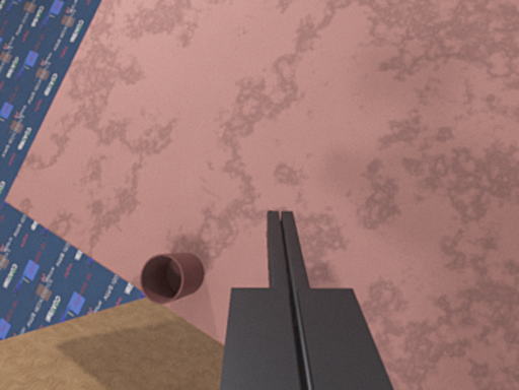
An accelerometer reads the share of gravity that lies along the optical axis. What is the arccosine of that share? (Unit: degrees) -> about 17°
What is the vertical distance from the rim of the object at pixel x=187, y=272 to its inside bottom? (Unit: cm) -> about 4 cm
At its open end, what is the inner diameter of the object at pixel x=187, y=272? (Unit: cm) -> about 4 cm
